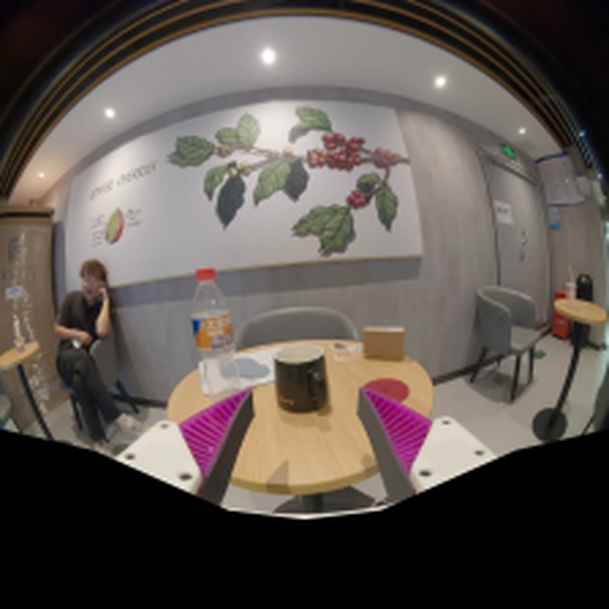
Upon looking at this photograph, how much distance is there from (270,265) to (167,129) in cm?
139.1

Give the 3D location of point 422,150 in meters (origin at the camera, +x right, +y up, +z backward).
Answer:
(0.930, 1.201, -1.406)

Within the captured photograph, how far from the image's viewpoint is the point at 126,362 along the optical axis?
4.926ft

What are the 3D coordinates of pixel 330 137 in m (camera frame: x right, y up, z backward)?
(0.171, 1.111, -1.301)

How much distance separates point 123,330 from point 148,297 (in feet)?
1.295

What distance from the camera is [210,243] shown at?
4.457 feet

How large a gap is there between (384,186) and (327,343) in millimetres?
1217

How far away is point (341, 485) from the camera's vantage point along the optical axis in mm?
216

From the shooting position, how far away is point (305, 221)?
1.384m

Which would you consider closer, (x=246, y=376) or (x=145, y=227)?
(x=246, y=376)

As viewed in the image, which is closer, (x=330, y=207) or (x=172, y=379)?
(x=330, y=207)

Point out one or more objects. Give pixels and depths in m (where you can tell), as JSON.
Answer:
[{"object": "seated person", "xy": [88, 322]}, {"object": "dark cup", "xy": [300, 381], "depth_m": 0.355}, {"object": "water bottle", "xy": [207, 319]}, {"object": "small brown box", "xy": [384, 343], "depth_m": 0.541}, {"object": "grey chair", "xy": [294, 327], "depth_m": 1.364}, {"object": "round wooden table", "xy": [300, 452], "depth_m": 0.269}]

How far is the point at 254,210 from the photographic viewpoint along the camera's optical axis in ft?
4.423

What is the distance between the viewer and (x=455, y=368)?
1725 mm

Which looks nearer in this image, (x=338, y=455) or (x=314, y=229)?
(x=338, y=455)

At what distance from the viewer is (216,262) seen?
1.382m

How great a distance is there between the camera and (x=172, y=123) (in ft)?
3.834

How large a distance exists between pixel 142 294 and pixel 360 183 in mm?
1690
